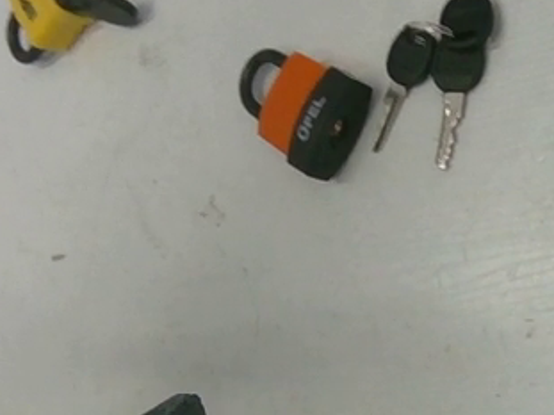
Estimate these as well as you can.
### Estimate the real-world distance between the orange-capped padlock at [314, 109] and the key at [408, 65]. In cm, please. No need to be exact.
4 cm

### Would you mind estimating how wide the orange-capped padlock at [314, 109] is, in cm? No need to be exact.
4 cm

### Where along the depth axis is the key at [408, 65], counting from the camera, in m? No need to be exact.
0.33 m

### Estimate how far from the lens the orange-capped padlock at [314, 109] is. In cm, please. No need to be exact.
33 cm

